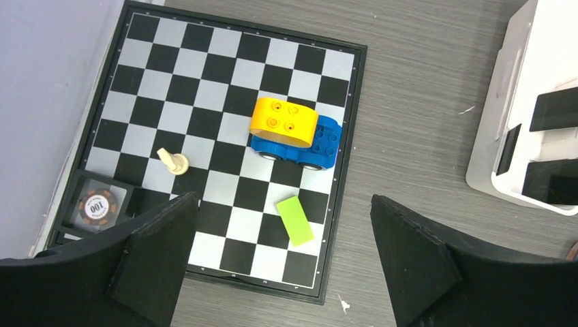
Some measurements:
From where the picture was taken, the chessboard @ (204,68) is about 361 millimeters away.
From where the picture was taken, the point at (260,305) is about 341 millimeters away.
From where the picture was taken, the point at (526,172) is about 370 millimeters away.
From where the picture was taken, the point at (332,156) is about 329 millimeters away.
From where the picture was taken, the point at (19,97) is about 283 millimeters away.
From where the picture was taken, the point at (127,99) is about 353 millimeters away.
